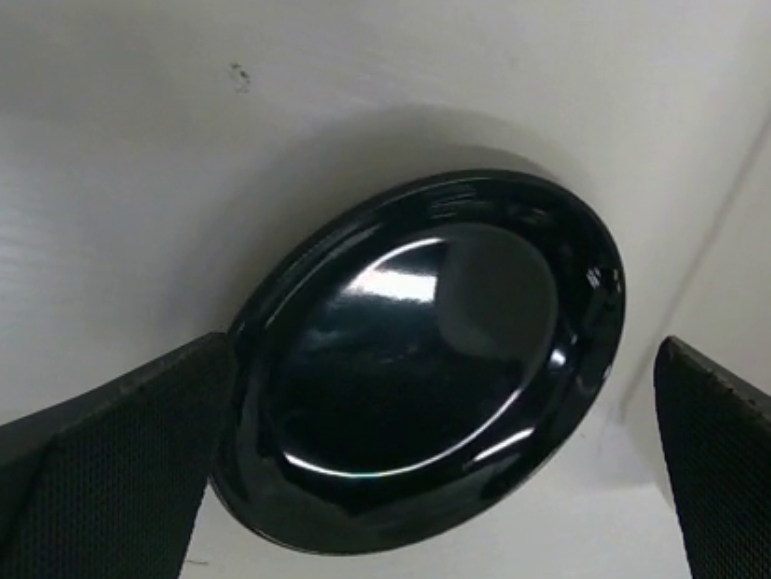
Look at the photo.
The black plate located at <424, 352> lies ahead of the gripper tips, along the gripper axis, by 5 centimetres.
